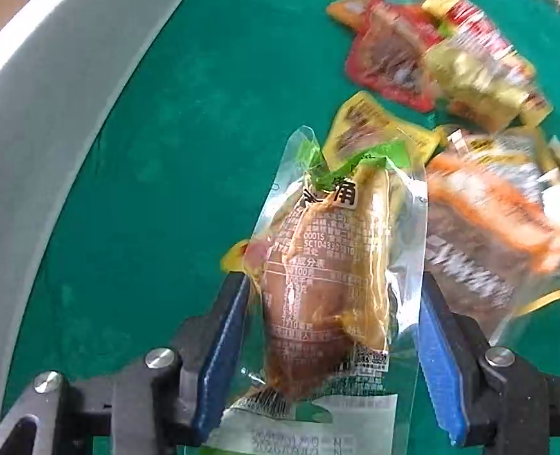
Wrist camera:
Checking: how far is the spot at 409,20 from my camera right now? No need to be exact. Answer: 12 inches
Please report the distance between the lens and the spot at 123,268. No need to be exact. Answer: 7 inches
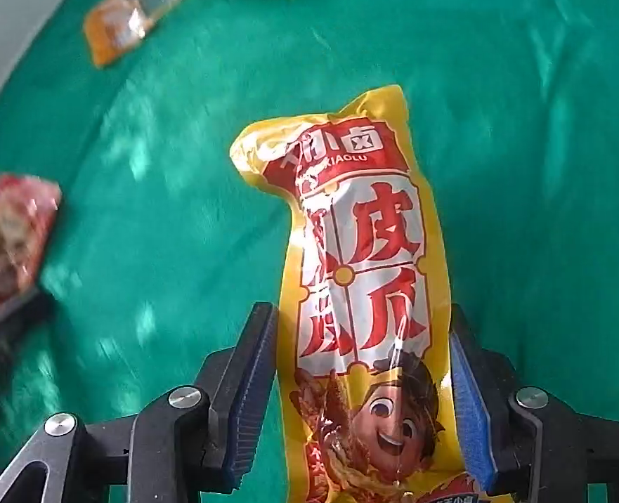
Checking: how far is the spot at 98,135 from my camera right now? No need to be exact. Answer: 9 inches
Please report the distance between the lens and the spot at 607,400. No need to be exact. Answer: 4 inches
